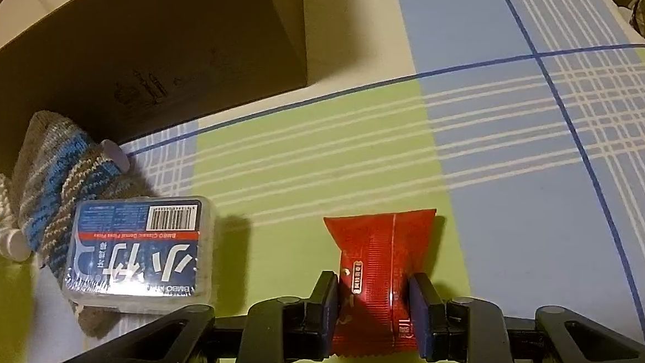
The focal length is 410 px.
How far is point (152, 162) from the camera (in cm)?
25.2
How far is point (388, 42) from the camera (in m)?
0.258
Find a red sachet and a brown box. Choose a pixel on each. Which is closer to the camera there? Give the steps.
Red sachet: at (382, 249), depth ≈ 15.3 cm
Brown box: at (164, 11), depth ≈ 18.1 cm
Compare the depths: 15.3 < 18.1
Closer to the camera: red sachet
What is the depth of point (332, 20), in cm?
28.0
